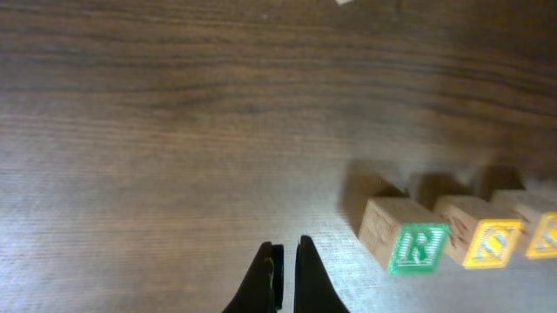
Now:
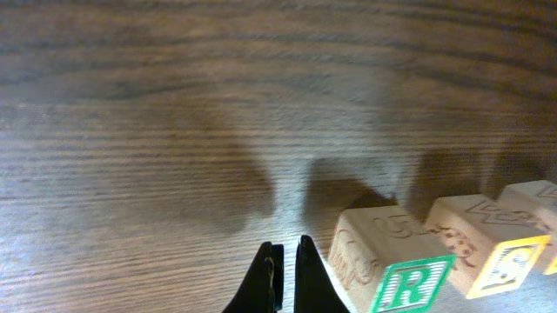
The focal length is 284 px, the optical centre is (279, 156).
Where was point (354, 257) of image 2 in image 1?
[378, 226]
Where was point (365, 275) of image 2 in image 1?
[386, 236]
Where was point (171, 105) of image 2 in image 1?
[273, 119]
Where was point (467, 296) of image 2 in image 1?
[463, 266]
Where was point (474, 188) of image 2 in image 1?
[470, 190]
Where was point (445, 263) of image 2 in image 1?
[442, 231]
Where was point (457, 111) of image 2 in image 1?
[449, 132]
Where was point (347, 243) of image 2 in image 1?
[374, 217]
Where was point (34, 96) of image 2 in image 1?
[207, 111]
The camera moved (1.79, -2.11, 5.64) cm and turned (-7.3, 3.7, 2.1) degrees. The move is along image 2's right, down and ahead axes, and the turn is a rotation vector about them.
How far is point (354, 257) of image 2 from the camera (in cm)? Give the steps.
Match in image 1: (378, 226)
Lens distortion: small
Corrected for the turn = (378, 226) rotated by (7.3, -3.7, -2.1) degrees = (358, 184)
Disparity in y = 184 − 257 = -73 px
Pixels from centre = 184 − 156 = 28 px
Depth = (focal length × move down − pixels from centre × move ahead) / disparity = (284 × (-2.11) − 28 × 5.64) / (-73) = (-599.24 − 157.92) / (-73) = -757.16 / (-73) = 10.4 cm
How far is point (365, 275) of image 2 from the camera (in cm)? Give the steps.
Match in image 1: (386, 236)
Lens distortion: small
Corrected for the turn = (386, 236) rotated by (7.3, -3.7, -2.1) degrees = (365, 193)
Disparity in y = 193 − 275 = -82 px
Pixels from centre = 193 − 156 = 37 px
Depth = (focal length × move down − pixels from centre × move ahead) / disparity = (284 × (-2.11) − 37 × 5.64) / (-82) = (-599.24 − 208.68) / (-82) = -807.92 / (-82) = 9.9 cm
